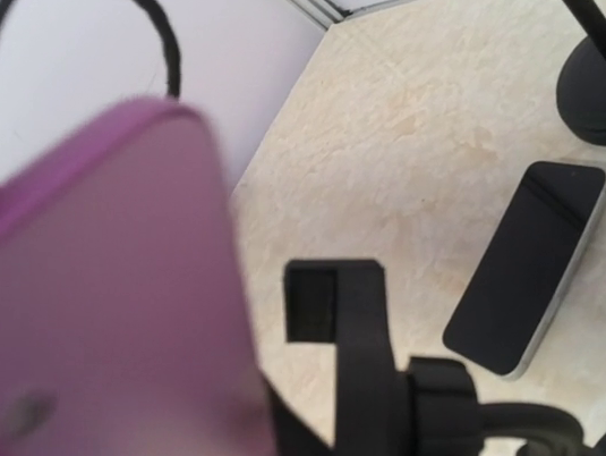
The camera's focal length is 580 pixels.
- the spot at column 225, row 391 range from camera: 10.7 centimetres.
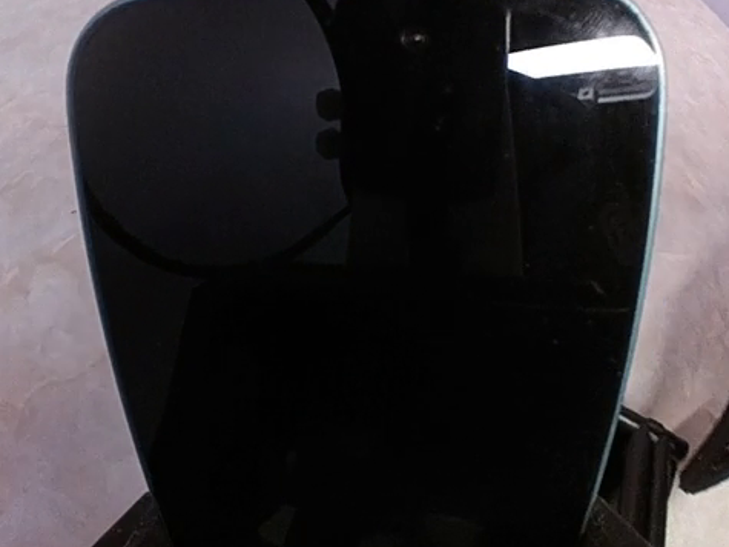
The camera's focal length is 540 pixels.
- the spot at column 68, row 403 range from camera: 19.9 centimetres.
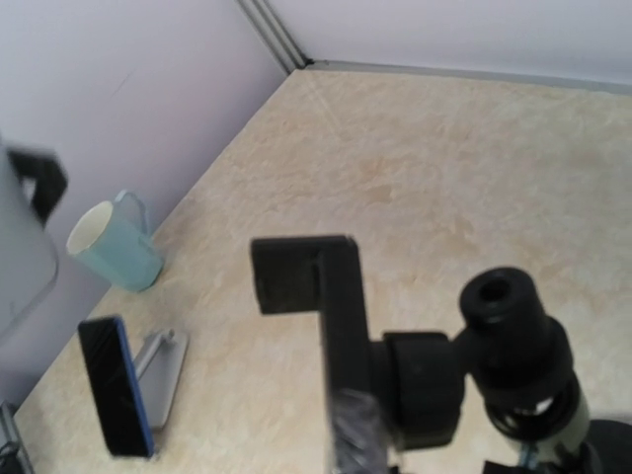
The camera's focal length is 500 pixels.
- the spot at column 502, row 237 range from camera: 43.1 centimetres.
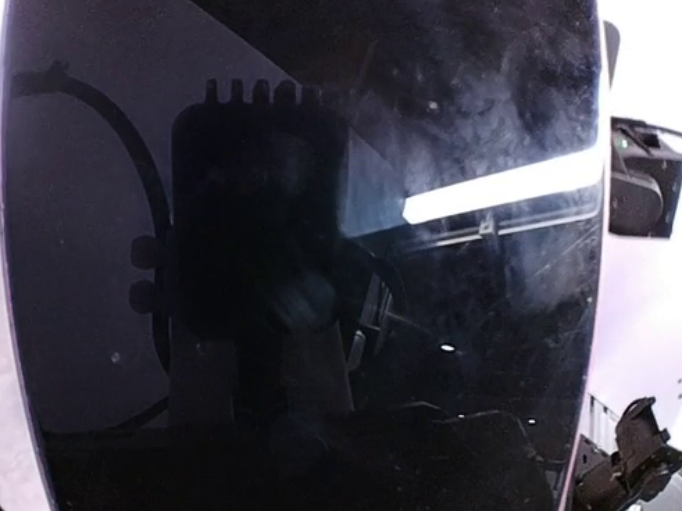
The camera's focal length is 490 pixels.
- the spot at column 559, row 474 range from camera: 5.8 centimetres.
